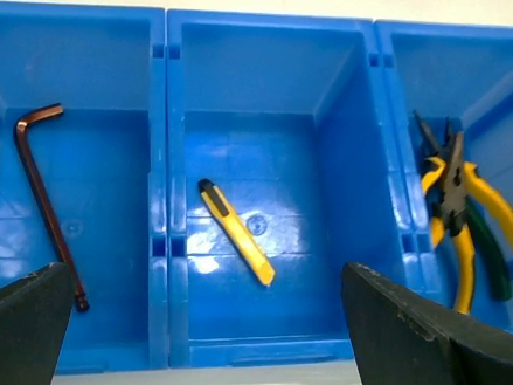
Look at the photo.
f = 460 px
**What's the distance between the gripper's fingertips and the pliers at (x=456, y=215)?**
It's 30.4 centimeters.

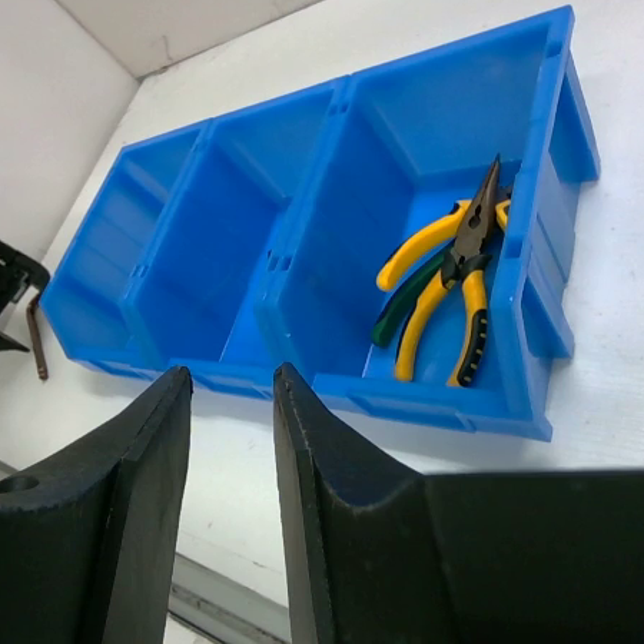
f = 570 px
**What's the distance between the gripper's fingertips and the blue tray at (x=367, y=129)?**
It's 32.6 centimeters.

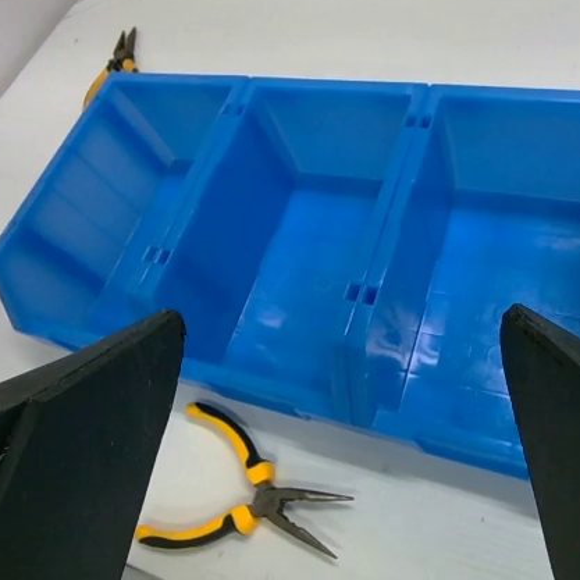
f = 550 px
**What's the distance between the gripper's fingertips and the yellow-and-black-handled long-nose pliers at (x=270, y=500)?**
It's 27.4 centimeters.

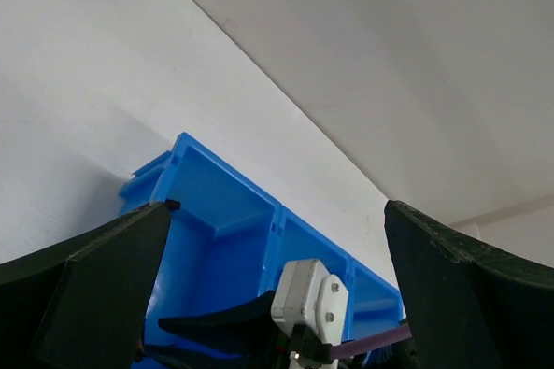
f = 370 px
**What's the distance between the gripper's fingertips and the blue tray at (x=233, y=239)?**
It's 32.2 centimeters.

